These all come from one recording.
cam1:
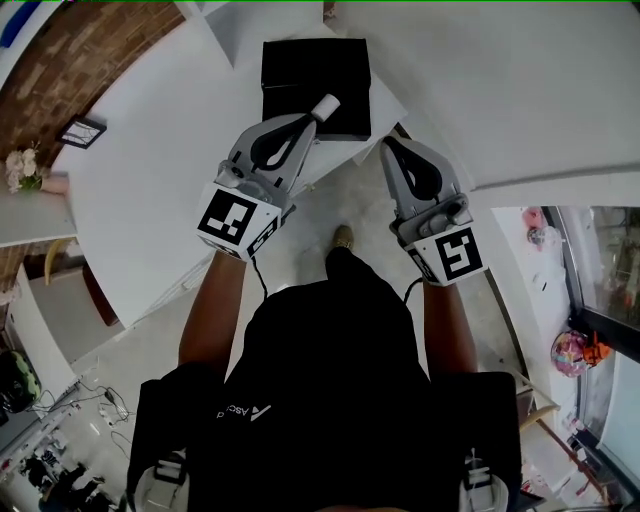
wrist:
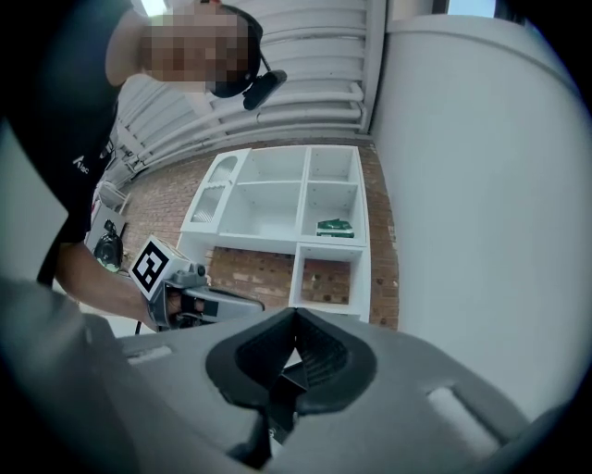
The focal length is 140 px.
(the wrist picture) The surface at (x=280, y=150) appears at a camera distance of 34 in.
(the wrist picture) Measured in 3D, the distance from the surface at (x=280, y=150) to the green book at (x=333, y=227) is 26 in.
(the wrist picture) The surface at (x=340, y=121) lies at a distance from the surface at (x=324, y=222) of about 52 in.
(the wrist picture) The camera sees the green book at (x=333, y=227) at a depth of 24 in.
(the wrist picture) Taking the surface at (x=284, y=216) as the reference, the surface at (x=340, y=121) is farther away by 11 in.
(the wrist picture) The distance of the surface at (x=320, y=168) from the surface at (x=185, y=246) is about 41 in.
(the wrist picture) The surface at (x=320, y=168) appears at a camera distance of 38 in.
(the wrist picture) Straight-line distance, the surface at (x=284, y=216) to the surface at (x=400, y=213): 31 in.
